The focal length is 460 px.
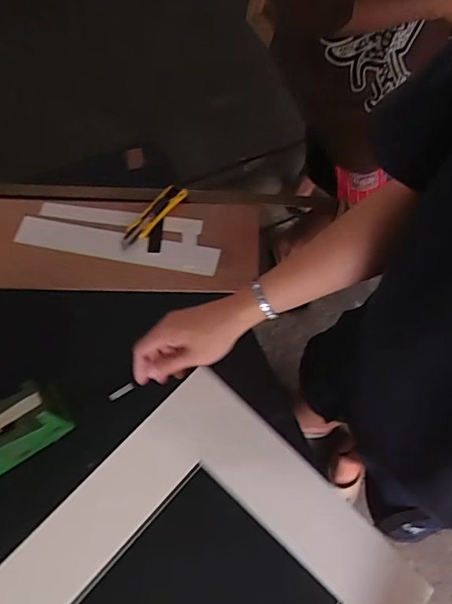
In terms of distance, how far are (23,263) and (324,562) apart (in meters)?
0.679

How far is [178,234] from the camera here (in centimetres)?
85.7

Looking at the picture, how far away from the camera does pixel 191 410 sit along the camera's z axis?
0.531 m

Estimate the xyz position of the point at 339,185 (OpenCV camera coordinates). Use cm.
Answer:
(26.1, -26.6, 103.1)

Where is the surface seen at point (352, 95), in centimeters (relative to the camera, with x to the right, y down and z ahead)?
(24.7, -40.0, 87.7)

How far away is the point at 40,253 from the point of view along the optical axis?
33.81 inches

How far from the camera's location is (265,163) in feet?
5.862

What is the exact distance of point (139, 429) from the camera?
53.1cm

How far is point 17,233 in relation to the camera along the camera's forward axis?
86.0 cm

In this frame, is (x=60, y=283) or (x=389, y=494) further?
(x=60, y=283)

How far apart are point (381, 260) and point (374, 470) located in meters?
0.333

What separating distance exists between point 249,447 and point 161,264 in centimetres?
40.5

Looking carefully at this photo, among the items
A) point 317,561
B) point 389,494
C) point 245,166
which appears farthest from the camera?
point 245,166

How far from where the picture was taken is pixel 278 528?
50.4 cm

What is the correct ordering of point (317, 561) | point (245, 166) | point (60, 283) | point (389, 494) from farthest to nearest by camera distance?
point (245, 166) → point (60, 283) → point (389, 494) → point (317, 561)

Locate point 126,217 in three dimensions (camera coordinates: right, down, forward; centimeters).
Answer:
(-18.0, -15.7, 87.5)

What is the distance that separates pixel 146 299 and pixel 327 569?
50.7 centimetres

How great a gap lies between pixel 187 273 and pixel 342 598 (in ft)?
1.736

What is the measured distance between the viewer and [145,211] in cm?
86.9

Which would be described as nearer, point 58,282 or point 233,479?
point 233,479

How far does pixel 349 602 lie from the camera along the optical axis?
1.610ft

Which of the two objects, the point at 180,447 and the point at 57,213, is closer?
the point at 180,447

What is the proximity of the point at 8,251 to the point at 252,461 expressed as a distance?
0.596m
